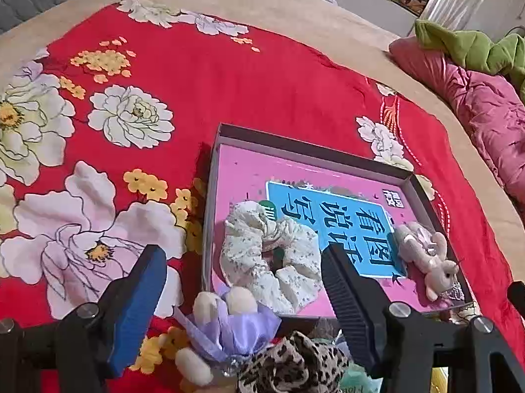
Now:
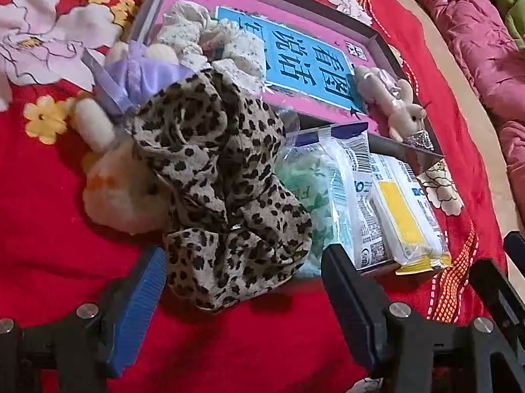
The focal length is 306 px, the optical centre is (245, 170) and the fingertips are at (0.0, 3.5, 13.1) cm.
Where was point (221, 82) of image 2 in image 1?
[302, 342]
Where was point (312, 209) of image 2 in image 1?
out of view
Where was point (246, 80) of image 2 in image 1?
[307, 286]
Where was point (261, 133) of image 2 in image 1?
[333, 376]
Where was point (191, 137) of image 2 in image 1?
[280, 383]
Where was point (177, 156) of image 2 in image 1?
out of view
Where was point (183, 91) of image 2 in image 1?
[276, 363]
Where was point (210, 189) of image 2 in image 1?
out of view
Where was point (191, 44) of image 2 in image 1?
[258, 261]
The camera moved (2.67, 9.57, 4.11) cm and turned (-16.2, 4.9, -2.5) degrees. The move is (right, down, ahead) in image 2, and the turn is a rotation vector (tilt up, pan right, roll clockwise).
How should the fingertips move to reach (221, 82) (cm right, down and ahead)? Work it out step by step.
In image 1: (302, 342)
Lens distortion: too large to triangulate
Depth ~ 14.0 cm
Right of the camera ~ -1.1 cm
Down from the camera ~ -4.2 cm
Offset = (right, down, depth) - fingertips = (-1.1, -4.2, 14.0) - (0.0, 3.5, 13.1) = (-1.1, -7.7, 0.9) cm
Between the fingers? no
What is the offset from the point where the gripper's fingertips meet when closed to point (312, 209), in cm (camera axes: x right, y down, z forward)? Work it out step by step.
In image 1: out of view, so can't triangulate
Depth ~ 16.6 cm
Right of the camera = (x - centre x) * depth / focal length = (312 - 245) * 16.6 / 306 = 3.6 cm
Down from the camera = (y - centre y) * depth / focal length = (209 - 170) * 16.6 / 306 = 2.1 cm
Offset = (right, down, depth) - fingertips = (3.6, 2.1, 16.6) - (0.0, 3.5, 13.1) = (3.6, -1.4, 3.5) cm
Between the fingers? no
